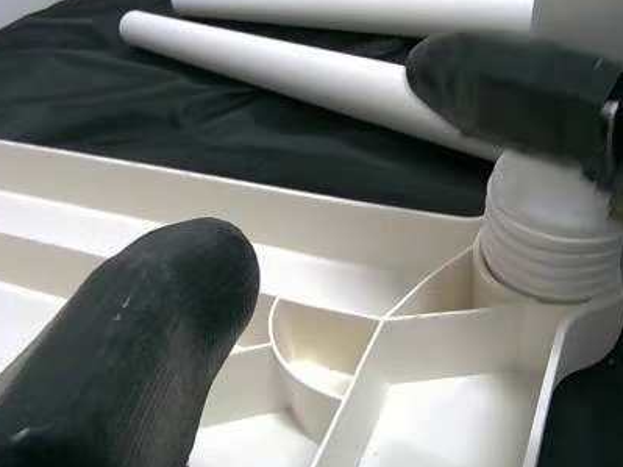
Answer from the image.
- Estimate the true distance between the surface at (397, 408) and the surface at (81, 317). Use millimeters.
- Around 144 millimeters, point to point.
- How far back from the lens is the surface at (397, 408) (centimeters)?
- 19.7 centimeters or so.
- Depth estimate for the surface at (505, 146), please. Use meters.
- I'd say 0.152 meters.
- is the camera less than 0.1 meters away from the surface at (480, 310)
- Nope
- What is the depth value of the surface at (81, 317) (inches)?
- Close to 2.7 inches.
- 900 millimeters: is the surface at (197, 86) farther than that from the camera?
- Nope
